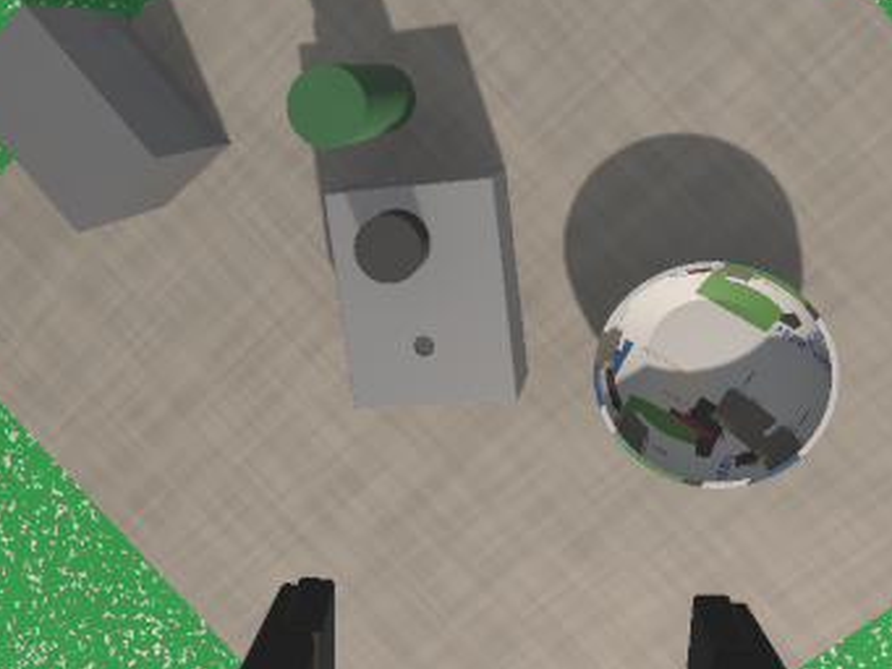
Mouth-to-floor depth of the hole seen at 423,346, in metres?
approximately 0.004 meters
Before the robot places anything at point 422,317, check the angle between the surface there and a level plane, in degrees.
approximately 0 deg
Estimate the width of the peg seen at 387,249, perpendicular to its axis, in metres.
approximately 0.025 meters
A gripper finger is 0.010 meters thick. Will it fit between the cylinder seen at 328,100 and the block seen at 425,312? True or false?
true
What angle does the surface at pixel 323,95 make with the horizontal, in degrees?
approximately 0 deg
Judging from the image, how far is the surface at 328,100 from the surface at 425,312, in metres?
approximately 0.089 meters
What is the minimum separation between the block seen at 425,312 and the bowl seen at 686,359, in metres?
approximately 0.028 meters
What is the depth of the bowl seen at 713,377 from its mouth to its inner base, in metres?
approximately 0.023 meters
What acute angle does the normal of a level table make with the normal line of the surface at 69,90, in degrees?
approximately 0 deg
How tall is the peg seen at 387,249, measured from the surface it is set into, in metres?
approximately 0.015 meters
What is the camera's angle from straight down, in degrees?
approximately 20 deg
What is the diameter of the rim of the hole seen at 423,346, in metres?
approximately 0.008 meters
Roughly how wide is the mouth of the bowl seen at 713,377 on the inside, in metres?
approximately 0.080 meters
